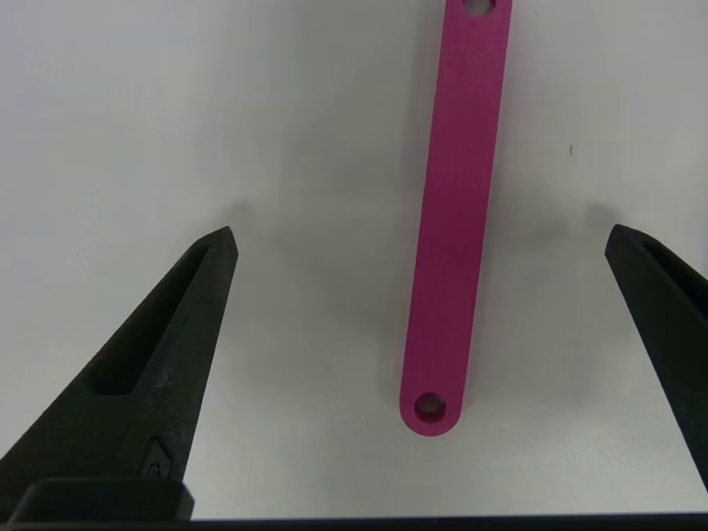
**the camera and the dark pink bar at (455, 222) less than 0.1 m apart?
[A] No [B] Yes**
A

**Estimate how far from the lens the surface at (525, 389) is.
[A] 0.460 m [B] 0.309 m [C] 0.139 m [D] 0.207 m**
C

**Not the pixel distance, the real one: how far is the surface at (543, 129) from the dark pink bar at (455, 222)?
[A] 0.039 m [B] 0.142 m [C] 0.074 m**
A

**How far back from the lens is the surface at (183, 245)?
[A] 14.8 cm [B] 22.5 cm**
A

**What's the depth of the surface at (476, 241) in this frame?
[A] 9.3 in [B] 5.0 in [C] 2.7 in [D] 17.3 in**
B

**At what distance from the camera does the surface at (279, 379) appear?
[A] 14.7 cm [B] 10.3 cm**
A

